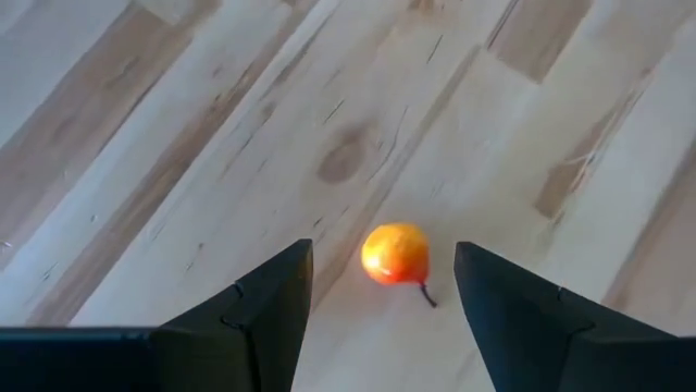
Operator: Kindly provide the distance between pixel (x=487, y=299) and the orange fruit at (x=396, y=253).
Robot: 8.2 centimetres.
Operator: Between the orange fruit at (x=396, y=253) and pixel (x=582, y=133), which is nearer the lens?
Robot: The orange fruit at (x=396, y=253).
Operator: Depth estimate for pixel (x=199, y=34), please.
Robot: 19.9 centimetres.
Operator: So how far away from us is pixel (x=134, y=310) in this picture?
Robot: 17.8 centimetres.
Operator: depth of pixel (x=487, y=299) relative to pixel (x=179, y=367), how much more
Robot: 4.4 centimetres.
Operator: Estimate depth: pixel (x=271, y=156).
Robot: 19.2 centimetres.
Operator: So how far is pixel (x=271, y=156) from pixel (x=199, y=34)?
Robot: 8.3 centimetres.
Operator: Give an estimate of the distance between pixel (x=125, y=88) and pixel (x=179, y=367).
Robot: 20.3 centimetres.
